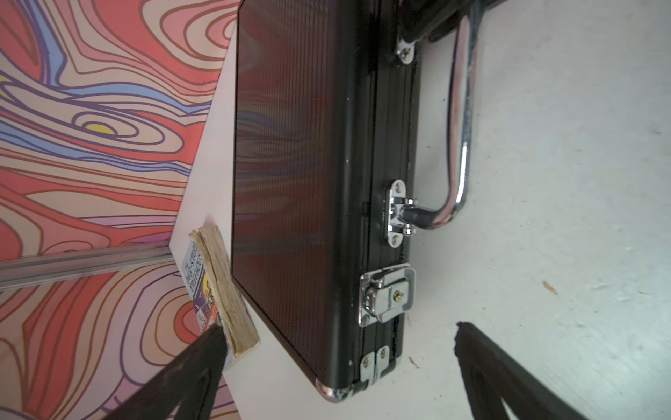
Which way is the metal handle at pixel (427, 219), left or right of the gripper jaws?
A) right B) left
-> A
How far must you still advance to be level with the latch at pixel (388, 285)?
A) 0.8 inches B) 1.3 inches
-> B
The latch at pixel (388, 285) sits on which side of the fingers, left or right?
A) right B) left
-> A
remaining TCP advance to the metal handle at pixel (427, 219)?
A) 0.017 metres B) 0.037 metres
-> B
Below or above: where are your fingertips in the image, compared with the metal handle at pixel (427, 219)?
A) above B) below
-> B
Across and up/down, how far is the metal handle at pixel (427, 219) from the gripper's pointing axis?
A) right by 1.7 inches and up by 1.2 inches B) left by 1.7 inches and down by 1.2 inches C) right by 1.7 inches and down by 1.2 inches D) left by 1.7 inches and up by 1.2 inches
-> A
